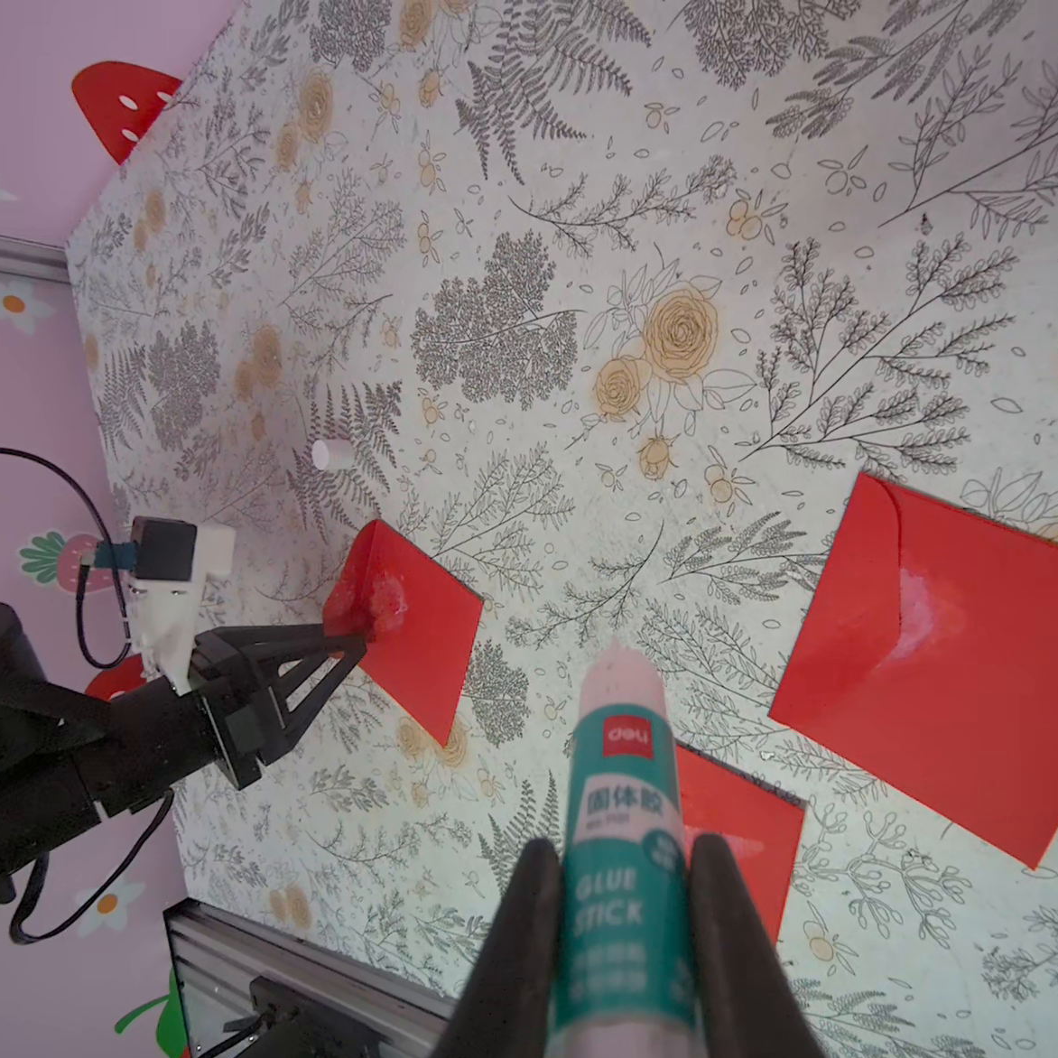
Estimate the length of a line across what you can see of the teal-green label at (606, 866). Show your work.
Actual size ≈ 1.6 cm
Opposite edges: (564, 866), (683, 866)
Apparent size = 683 - 564 = 119 px
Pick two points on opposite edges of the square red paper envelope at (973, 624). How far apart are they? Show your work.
Actual size ≈ 11.0 cm
Opposite edges: (887, 782), (1024, 533)
Apparent size = sqrt((1024 - 887)^2 + (782 - 533)^2) = 284 px
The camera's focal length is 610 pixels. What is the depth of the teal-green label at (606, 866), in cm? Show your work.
Distance from the camera = focal length * actual size / apparent size = 610 * 1.6 / 119 = 8.2 cm
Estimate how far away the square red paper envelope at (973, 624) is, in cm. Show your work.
Distance from the camera = focal length * actual size / apparent size = 610 * 11.0 / 284 = 23.6 cm
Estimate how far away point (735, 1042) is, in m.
0.06
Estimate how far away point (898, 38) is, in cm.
22.9
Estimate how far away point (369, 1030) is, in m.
0.51
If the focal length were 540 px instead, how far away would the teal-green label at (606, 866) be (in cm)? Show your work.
Distance from the camera = focal length * actual size / apparent size = 540 * 1.6 / 119 = 7.3 cm
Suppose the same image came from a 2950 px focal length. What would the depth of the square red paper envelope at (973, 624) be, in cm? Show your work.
Distance from the camera = focal length * actual size / apparent size = 2950 * 11.0 / 284 = 114.3 cm
